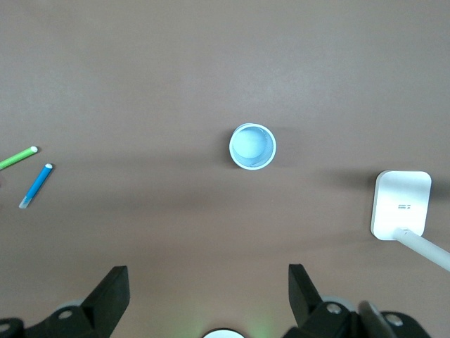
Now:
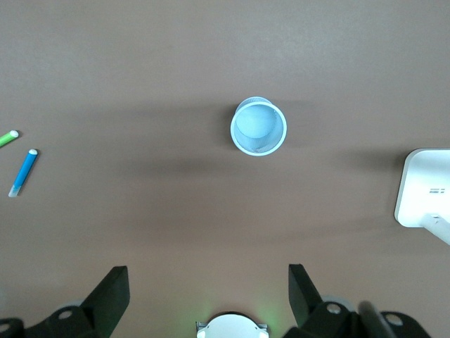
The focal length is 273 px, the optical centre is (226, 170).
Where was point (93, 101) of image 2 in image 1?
[109, 122]
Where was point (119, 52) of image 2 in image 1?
[136, 83]
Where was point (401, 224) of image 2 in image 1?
[377, 237]
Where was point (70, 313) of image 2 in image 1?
on the gripper
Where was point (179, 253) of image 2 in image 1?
[176, 266]
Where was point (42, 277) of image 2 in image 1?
[38, 292]
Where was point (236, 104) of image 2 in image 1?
[233, 128]
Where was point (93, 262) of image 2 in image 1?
[92, 275]
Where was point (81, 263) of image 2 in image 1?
[79, 276]
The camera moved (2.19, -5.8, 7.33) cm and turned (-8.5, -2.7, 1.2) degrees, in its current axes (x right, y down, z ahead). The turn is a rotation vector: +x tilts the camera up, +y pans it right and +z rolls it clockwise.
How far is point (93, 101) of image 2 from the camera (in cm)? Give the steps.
Same point in image 1: (109, 122)
Lens distortion: small
With the camera's turn undone = (109, 122) rotated by (8.5, 2.7, -1.2) degrees = (119, 83)
Disparity in x = 119 - 93 = 26 px
Pixels from centre = 119 - 226 = -107 px
Depth = (focal length * move right - pixels from centre * move ahead) / disparity = (273 * 2.19 - (-107) * 7.33) / 26 = (597.87 - (-784.31)) / 26 = 1382.18 / 26 = 53.2 cm
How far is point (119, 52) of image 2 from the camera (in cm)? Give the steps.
Same point in image 1: (136, 83)
Lens distortion: small
With the camera's turn undone = (136, 83) rotated by (8.5, 2.7, -1.2) degrees = (143, 39)
Disparity in x = 143 - 119 = 24 px
Pixels from centre = 143 - 226 = -83 px
Depth = (focal length * move right - pixels from centre * move ahead) / disparity = (273 * 2.19 - (-83) * 7.33) / 24 = (597.87 - (-608.39)) / 24 = 1206.26 / 24 = 50.3 cm
